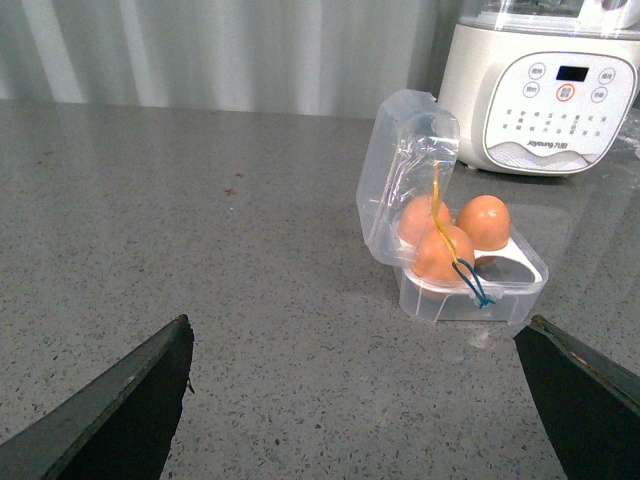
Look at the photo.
whats closer to the camera point (619, 352) or point (125, 196)
Answer in a sentence.
Answer:
The closer one is point (619, 352).
Which of point (557, 147) and point (112, 379) is at the greater distance from the camera? Tell me briefly.
Answer:
point (557, 147)
How far does the camera sit from point (267, 454)? (in cm) Answer in a sentence.
Answer:
That's 18.8 cm.
How far off is point (49, 178) from whoever took this picture? (in cm) Answer in a sentence.
Answer:
Its depth is about 45.2 cm.
How far off is point (49, 178) from point (112, 379)? (in cm) Tell me briefly.
Answer:
~47.5 cm
Point (231, 100) is how far from the camera? (in cm) Answer in a sentence.
Answer:
It's roughly 72.0 cm from the lens.
Determine the distance from point (231, 100) to point (267, 454). (in cm) Tell me briefly.
Answer:
Estimated: 65.7 cm.
